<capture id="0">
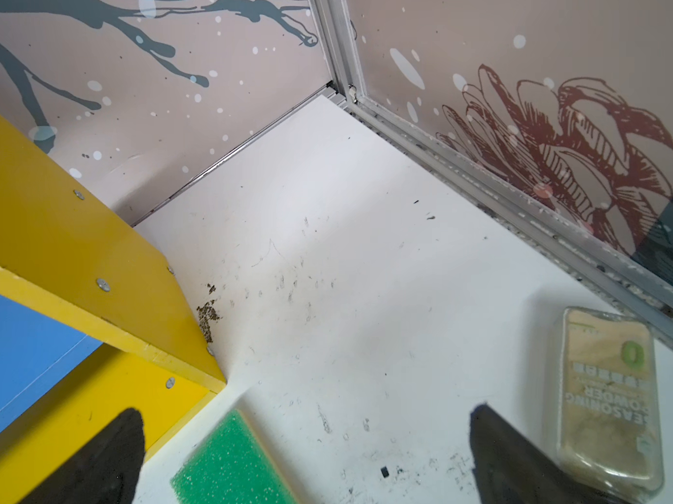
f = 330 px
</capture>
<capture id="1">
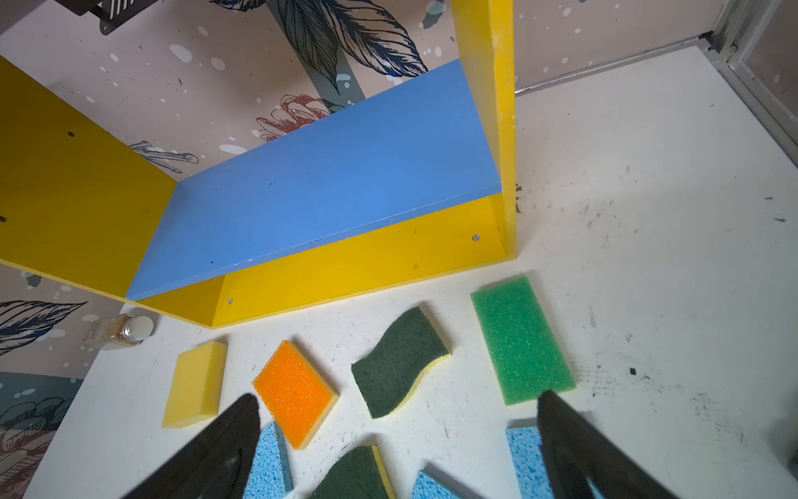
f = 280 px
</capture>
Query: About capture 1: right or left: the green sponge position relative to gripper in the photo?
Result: right
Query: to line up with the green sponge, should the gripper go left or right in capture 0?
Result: left
